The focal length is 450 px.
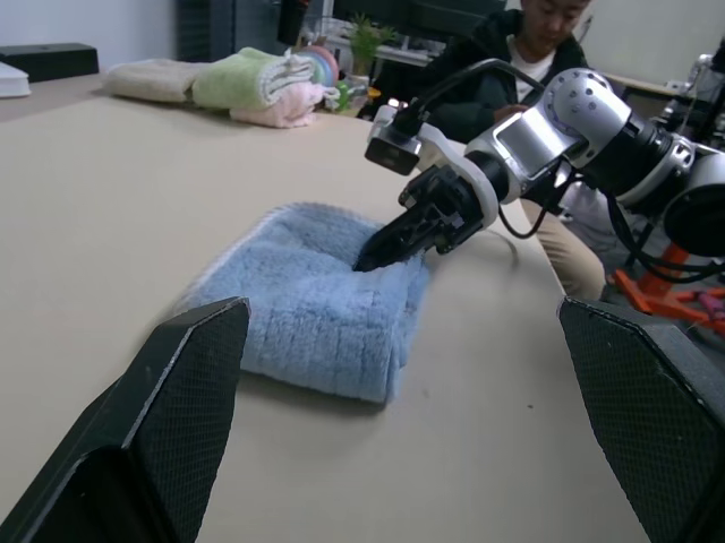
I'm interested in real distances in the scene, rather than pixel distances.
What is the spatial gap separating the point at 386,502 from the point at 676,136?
36.6cm

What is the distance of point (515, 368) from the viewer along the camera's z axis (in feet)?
0.90

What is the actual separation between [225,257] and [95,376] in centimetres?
9.6

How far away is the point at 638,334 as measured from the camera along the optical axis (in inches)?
2.91

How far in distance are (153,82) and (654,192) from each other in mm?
617

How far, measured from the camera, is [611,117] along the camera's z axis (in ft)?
1.12

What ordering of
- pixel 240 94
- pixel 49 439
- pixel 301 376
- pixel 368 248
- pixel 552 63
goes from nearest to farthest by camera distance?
1. pixel 49 439
2. pixel 301 376
3. pixel 368 248
4. pixel 240 94
5. pixel 552 63

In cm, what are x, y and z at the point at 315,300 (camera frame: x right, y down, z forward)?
(-2.4, 1.4, 23.4)

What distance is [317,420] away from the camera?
0.21m

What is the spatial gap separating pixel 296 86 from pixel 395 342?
20.37 inches

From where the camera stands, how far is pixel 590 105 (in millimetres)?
342

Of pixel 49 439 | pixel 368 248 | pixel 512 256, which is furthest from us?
pixel 512 256

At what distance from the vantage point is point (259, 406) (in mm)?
209

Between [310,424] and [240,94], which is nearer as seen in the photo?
[310,424]

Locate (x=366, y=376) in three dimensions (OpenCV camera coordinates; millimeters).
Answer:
(2, 51, 221)

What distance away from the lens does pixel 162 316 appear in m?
0.25

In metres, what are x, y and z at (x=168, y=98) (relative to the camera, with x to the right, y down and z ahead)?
(-0.270, -0.244, 0.617)

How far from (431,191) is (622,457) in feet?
0.87

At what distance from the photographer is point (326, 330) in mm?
222

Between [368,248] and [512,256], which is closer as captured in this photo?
[368,248]

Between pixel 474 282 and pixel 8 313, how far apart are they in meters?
0.30

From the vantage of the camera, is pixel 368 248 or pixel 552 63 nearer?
pixel 368 248

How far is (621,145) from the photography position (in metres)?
0.35
